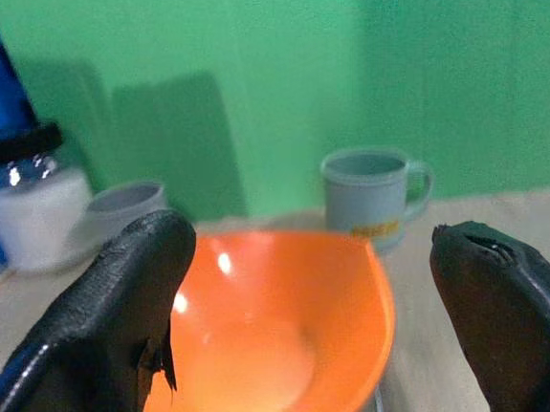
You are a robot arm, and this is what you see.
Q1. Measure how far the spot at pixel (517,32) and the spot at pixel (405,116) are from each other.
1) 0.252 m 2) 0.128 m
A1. 2)

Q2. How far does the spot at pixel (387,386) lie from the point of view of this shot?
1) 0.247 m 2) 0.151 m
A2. 1)

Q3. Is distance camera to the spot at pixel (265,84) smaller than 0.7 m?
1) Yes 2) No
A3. 1)

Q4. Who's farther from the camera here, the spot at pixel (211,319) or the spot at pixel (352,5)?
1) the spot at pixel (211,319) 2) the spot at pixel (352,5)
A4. 2)

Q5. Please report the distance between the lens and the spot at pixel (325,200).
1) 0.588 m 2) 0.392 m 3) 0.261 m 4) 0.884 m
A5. 2)

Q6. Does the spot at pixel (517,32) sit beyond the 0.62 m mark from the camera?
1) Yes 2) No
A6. 2)

